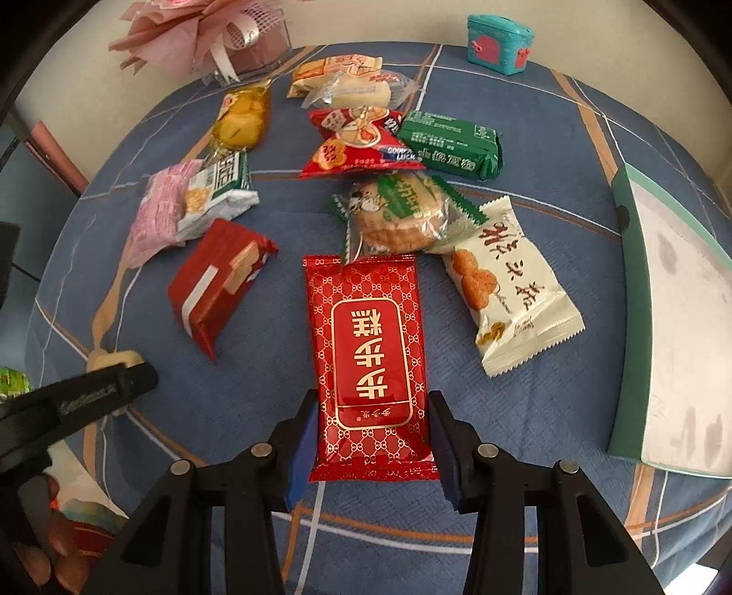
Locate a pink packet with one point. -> [158, 220]
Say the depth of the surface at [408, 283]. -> The camera is 131 mm from the surface at [408, 283].
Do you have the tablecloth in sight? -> Yes.
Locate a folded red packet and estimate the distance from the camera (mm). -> [220, 279], 138 mm
